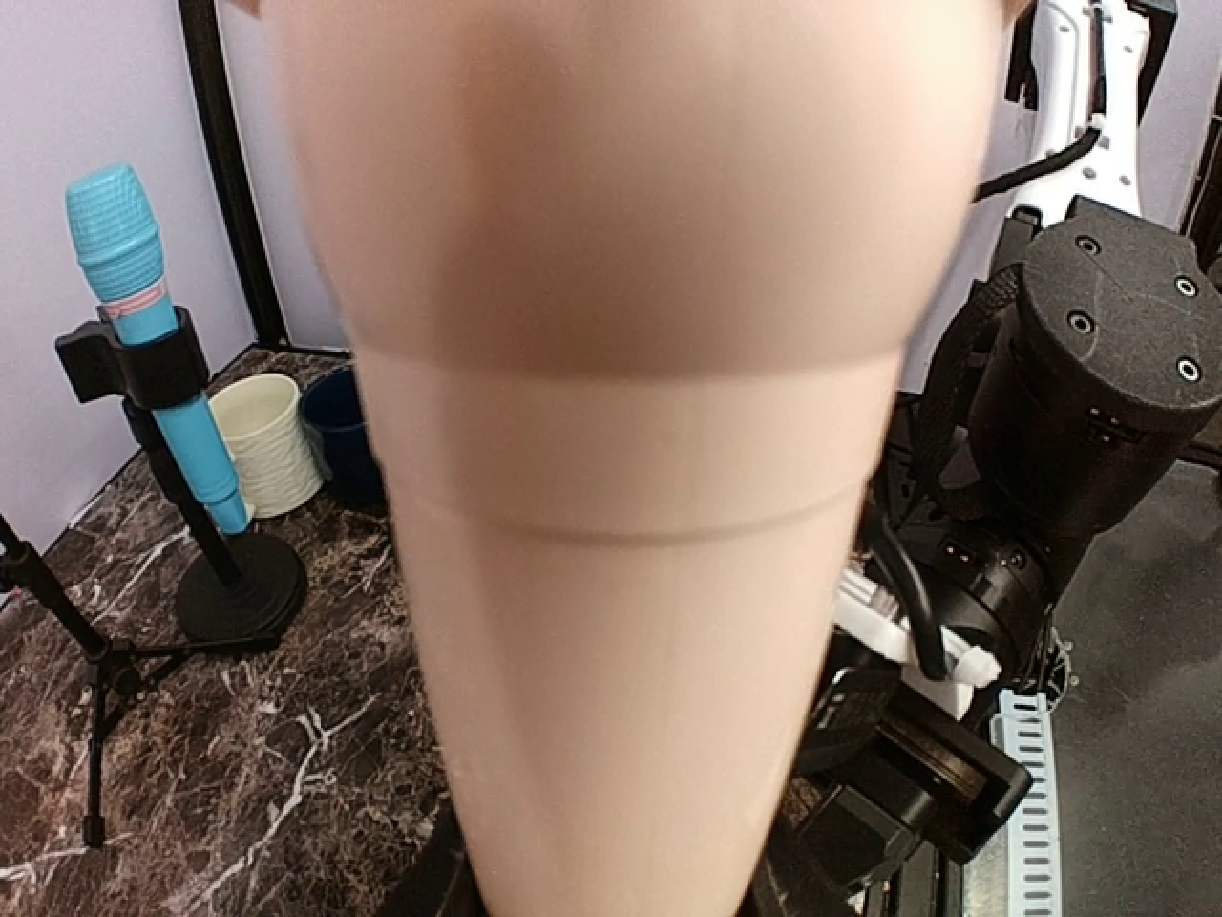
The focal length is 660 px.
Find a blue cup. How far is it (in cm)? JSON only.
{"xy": [333, 449], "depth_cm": 47.3}
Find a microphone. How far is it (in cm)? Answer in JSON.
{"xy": [117, 237], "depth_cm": 23.5}
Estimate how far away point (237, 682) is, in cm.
38.5
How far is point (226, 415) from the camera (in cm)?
48.5
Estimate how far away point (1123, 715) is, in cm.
33.3
